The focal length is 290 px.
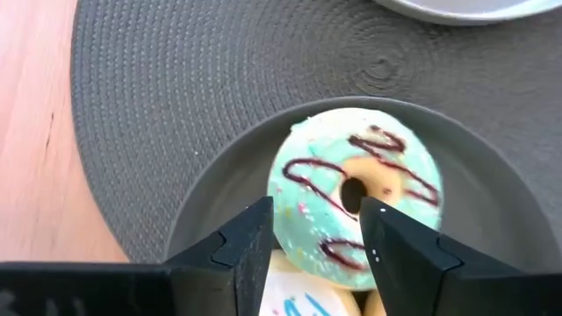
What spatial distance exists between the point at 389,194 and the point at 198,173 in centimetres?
10.5

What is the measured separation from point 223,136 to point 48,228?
0.120 meters

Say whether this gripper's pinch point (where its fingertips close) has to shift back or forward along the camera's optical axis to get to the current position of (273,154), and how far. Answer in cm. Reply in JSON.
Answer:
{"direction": "forward", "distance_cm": 5.3}

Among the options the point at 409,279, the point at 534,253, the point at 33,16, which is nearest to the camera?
the point at 409,279

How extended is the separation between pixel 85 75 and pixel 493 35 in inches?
9.74

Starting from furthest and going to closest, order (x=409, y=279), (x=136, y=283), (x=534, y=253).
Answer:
(x=534, y=253) > (x=409, y=279) > (x=136, y=283)

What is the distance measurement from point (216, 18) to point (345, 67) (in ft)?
0.275

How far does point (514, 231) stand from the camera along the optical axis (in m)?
0.153

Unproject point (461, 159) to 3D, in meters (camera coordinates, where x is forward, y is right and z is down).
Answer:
(0.160, 0.101, -0.001)

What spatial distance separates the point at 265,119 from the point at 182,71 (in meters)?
0.059

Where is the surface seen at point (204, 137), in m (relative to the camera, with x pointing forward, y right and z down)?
(0.168, -0.047, -0.014)

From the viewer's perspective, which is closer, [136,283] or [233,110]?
[136,283]

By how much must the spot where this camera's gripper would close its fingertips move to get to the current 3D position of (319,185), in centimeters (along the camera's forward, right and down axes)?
(1.5, 0.5, -0.8)

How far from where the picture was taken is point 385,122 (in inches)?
5.12

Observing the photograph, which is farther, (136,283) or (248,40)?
(248,40)

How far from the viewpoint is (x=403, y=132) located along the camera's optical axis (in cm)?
13.0

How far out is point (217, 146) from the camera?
6.61 inches

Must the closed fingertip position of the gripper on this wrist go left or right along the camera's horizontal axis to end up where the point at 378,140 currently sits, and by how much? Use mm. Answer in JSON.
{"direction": "right", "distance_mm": 32}

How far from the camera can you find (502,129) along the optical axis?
0.537 feet

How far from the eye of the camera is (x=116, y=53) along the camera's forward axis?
17.4 cm

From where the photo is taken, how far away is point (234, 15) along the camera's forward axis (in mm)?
172

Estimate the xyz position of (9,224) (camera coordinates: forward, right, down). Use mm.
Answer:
(171, -167, 39)

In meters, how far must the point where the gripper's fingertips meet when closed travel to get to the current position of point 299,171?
0.022

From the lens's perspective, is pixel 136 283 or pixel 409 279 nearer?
pixel 136 283

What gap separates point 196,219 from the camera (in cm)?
16.2

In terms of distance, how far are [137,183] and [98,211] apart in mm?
30

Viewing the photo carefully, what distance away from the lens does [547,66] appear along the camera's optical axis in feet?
0.539
